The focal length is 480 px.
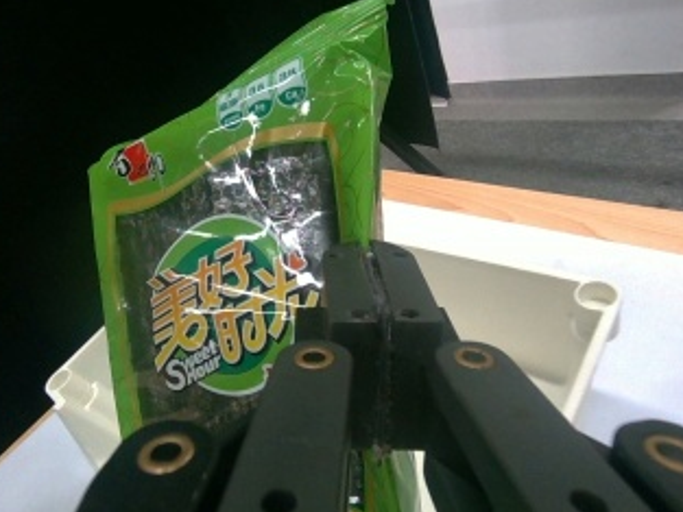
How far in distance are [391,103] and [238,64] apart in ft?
1.47

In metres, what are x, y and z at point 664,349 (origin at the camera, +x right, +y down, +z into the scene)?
(0.181, 0.053, 0.272)

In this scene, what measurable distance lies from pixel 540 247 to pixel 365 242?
27.3 cm

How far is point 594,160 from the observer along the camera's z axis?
1344mm

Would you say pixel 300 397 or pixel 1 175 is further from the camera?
pixel 1 175

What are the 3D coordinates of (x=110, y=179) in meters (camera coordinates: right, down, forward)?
(-0.077, -0.025, 0.154)

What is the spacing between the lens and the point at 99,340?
0.33 m

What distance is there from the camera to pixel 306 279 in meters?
0.12

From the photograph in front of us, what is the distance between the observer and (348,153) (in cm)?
12.2

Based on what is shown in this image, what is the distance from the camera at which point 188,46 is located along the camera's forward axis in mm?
1094

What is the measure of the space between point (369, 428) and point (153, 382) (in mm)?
86

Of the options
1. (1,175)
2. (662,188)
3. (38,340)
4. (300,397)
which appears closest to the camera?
(300,397)

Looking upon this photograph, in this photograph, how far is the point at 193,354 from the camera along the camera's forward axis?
0.14m

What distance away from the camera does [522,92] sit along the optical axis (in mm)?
1672

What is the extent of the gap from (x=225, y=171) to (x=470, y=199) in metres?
0.35

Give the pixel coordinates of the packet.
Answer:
(223, 297)

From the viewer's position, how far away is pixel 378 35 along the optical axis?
0.397 ft

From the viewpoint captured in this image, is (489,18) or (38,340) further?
(489,18)
